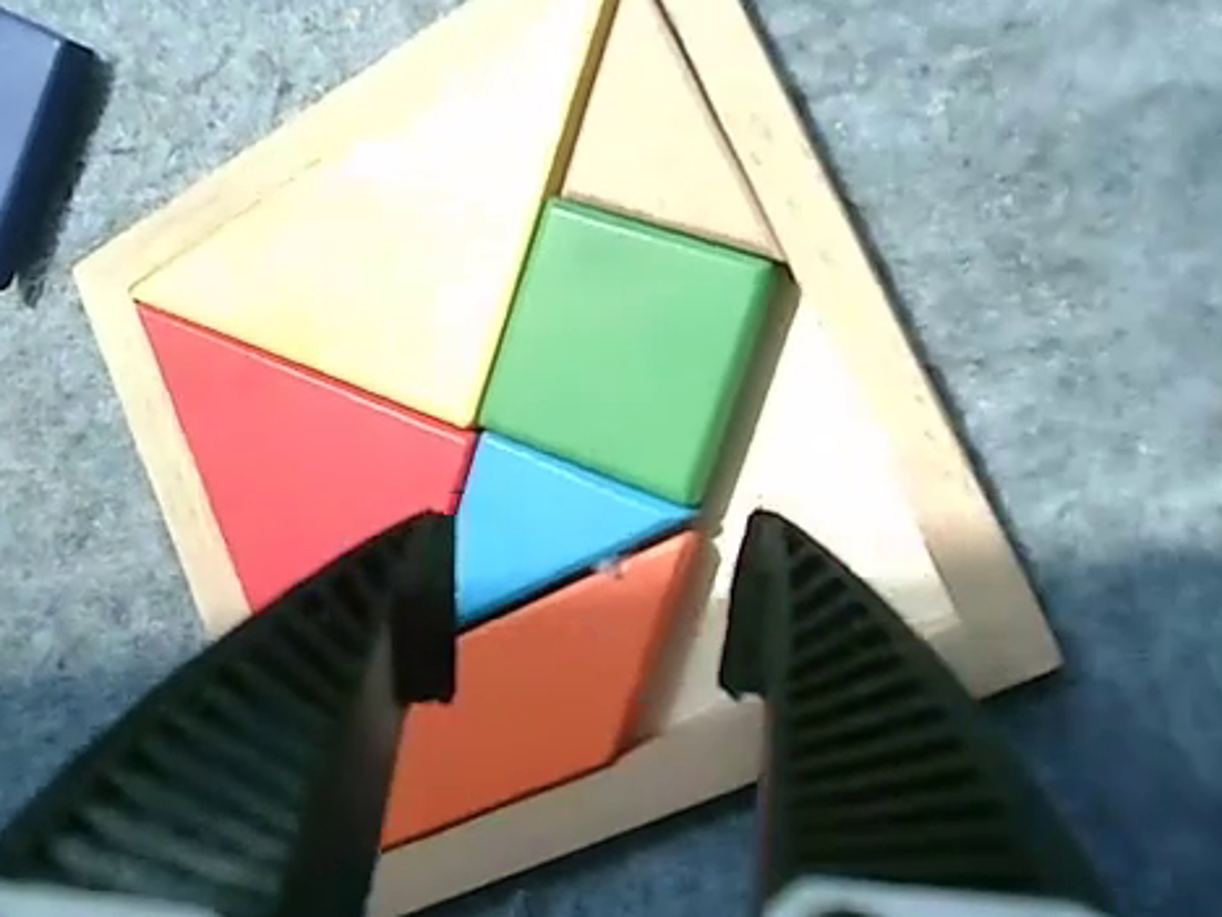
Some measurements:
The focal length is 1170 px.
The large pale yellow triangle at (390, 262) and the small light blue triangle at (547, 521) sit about 4.7 cm from each other.
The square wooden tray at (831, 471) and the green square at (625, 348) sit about 3.4 cm from each other.
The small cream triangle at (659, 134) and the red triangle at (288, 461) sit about 7.9 cm from each other.
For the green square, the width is 3.6 cm.
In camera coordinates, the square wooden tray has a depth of 16.4 cm.
